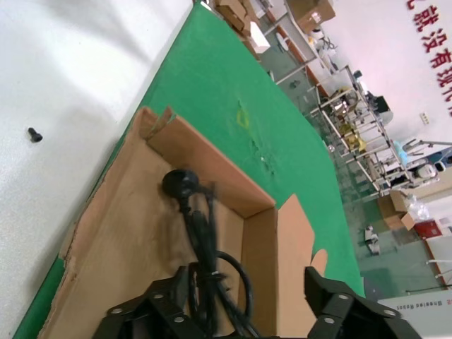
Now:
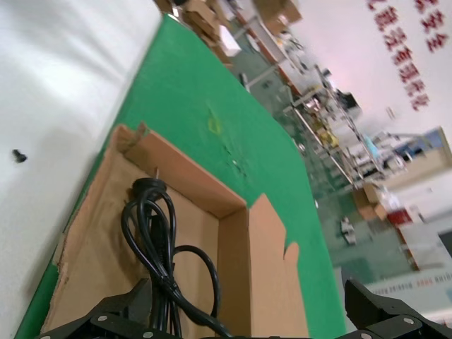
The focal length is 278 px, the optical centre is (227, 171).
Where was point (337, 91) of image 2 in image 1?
[368, 93]
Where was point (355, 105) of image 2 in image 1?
[386, 109]
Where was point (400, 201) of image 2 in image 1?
[430, 212]
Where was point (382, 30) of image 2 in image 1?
[420, 30]
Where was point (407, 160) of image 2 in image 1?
[440, 169]
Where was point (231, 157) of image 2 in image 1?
[259, 153]
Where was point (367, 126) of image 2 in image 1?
[398, 131]
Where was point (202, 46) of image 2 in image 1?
[233, 36]
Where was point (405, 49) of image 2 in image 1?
[445, 51]
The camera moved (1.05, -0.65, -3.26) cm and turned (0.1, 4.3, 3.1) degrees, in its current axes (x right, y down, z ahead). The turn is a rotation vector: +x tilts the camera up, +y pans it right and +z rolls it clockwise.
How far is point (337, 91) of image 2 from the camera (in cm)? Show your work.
Match in image 1: (368, 93)
Lens distortion: small
With the camera's turn undone = (368, 93) rotated by (-0.1, -4.3, -3.1) degrees = (338, 89)
Disparity in y = 89 - 91 = -2 px, too small to triangulate
Estimated depth ~ 437.7 cm
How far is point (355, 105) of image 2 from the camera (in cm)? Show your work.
Match in image 1: (386, 109)
Lens distortion: small
With the camera's turn undone = (386, 109) rotated by (-0.1, -4.3, -3.1) degrees = (356, 104)
Disparity in x = 356 - 355 = 1 px, too small to triangulate
Estimated depth ~ 431.4 cm
